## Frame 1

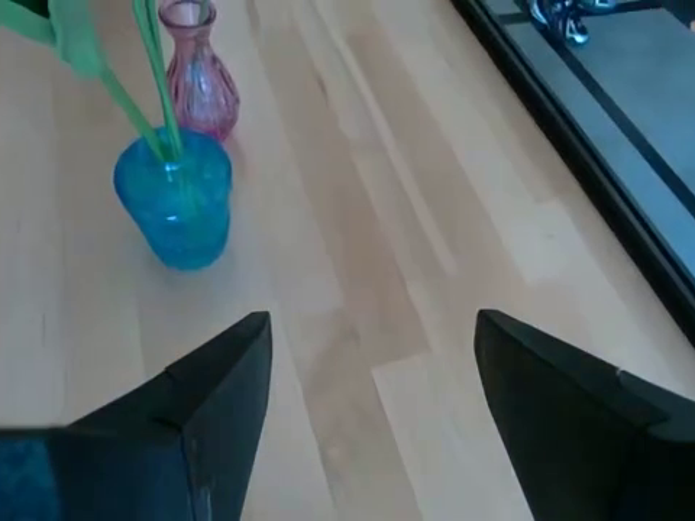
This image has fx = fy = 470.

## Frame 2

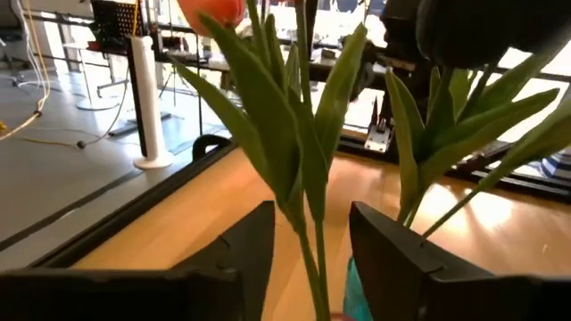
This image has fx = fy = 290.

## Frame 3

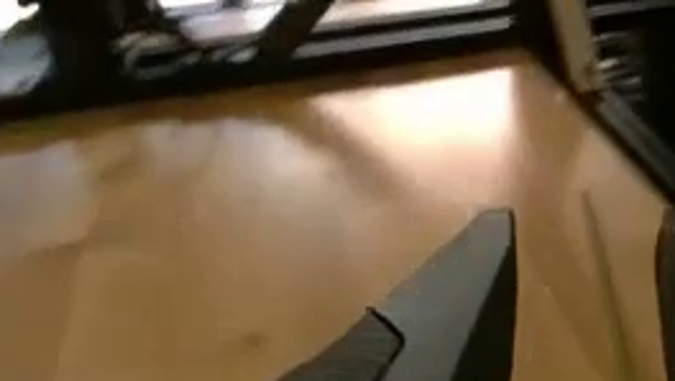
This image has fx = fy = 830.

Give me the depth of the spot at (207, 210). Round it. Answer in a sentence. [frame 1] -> That's 28 cm.
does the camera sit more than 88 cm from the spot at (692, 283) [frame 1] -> no
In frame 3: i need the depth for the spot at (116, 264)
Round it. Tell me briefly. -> Close to 53 cm.
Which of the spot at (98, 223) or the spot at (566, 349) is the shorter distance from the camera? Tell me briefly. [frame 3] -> Should be the spot at (566, 349).
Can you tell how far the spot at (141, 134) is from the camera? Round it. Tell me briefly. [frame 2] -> Roughly 226 cm from the viewpoint.
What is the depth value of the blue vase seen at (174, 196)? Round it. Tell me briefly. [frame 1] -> 27 cm, roughly.
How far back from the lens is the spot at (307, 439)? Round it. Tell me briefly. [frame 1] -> 29 cm, roughly.
